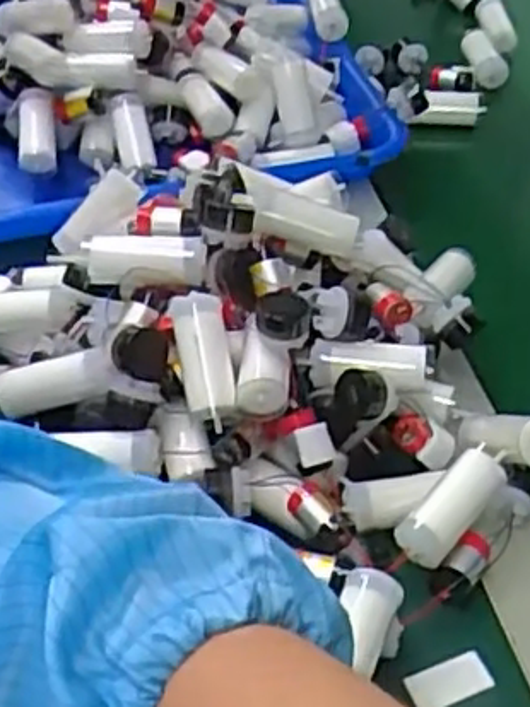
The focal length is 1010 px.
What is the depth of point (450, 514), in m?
0.383
